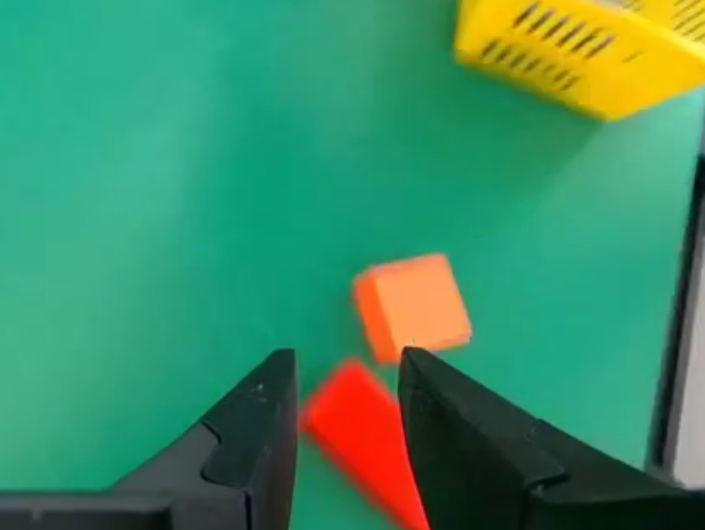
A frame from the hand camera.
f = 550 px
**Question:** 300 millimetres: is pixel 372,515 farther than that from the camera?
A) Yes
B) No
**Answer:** B) No

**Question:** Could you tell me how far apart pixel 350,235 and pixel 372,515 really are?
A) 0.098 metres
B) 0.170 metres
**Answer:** A) 0.098 metres

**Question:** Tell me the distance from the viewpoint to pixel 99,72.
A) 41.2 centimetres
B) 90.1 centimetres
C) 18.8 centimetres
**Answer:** C) 18.8 centimetres

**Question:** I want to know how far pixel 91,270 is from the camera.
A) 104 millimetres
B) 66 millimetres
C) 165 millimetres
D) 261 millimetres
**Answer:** C) 165 millimetres

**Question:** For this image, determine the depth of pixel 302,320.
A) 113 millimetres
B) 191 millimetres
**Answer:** B) 191 millimetres

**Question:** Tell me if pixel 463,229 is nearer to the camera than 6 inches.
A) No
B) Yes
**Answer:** A) No

